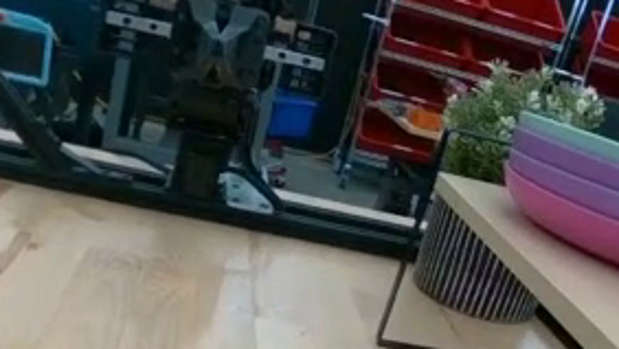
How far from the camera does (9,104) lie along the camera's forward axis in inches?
27.53

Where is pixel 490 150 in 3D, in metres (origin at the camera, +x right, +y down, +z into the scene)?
(0.160, -0.020, 0.633)

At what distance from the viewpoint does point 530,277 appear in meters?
0.35

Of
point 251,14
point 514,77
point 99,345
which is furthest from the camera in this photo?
point 514,77

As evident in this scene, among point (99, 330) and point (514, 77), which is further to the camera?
point (514, 77)

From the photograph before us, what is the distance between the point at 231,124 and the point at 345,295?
208 mm

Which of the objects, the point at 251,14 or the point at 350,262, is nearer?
the point at 251,14

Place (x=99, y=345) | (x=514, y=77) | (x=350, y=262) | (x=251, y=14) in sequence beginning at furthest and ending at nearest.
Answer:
(x=350, y=262) > (x=514, y=77) > (x=251, y=14) > (x=99, y=345)

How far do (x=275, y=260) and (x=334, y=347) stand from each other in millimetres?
162

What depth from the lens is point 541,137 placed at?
400 millimetres

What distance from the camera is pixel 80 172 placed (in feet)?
2.36

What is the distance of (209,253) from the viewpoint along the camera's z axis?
25.64 inches

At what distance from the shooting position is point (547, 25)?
376.2 centimetres

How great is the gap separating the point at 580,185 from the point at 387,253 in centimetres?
41.3

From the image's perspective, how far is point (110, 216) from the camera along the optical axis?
0.68m

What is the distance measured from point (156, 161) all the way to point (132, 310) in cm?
33.8

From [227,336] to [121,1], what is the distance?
0.27 meters

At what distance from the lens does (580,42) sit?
12.900ft

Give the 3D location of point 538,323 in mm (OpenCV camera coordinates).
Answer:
(226, 147, 682)

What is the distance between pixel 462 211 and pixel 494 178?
18.2cm

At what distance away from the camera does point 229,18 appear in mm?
568

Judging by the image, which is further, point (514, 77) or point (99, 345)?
point (514, 77)

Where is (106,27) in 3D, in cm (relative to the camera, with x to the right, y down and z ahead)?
(-15.6, -11.1, 57.2)
